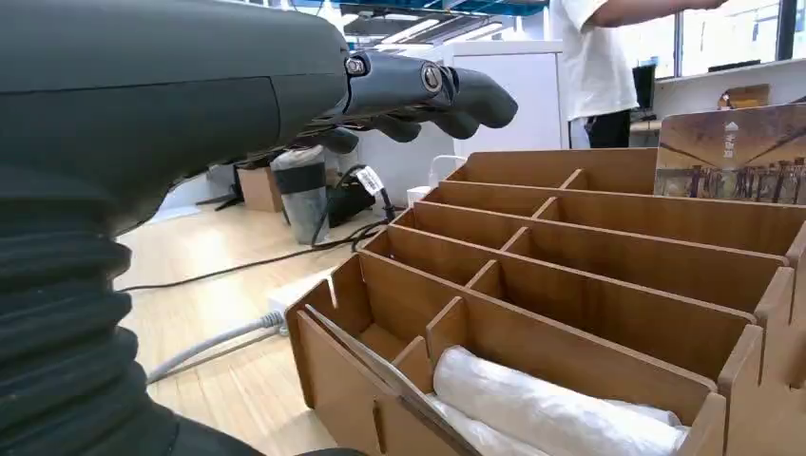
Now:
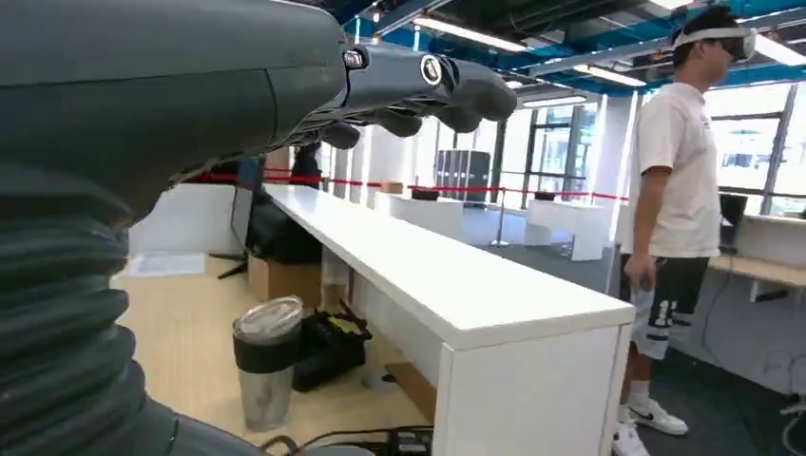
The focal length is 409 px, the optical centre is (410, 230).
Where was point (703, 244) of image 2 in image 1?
[623, 99]
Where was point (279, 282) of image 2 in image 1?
[277, 186]
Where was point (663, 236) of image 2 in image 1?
[588, 98]
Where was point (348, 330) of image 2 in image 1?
[352, 183]
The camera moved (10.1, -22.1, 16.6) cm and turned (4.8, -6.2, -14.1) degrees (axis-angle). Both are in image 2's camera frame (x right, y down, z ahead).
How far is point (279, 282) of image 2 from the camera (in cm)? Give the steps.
Match in image 1: (277, 186)
Lens distortion: small
Without the rotation = (277, 186) rotated by (-4.8, 6.2, 14.1) degrees = (335, 196)
Disparity in y = 196 - 282 = -86 px
Pixels from centre = 196 - 230 = -34 px
Depth = (focal length * move down - pixels from centre * move ahead) / disparity = (409 * (-22.1) - (-34) * 16.6) / (-86) = (-9038.9 - (-564.4)) / (-86) = -8474.5 / (-86) = 98.5 cm
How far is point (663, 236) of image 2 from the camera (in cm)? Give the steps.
Match in image 1: (588, 98)
Lens distortion: small
Without the rotation = (588, 98) rotated by (-4.8, 6.2, 14.1) degrees = (663, 182)
Disparity in y = 182 - 236 = -54 px
Pixels from centre = 182 - 230 = -48 px
Depth = (focal length * move down - pixels from centre * move ahead) / disparity = (409 * (-22.1) - (-48) * 16.6) / (-54) = (-9038.9 - (-796.8)) / (-54) = -8242.1 / (-54) = 152.6 cm
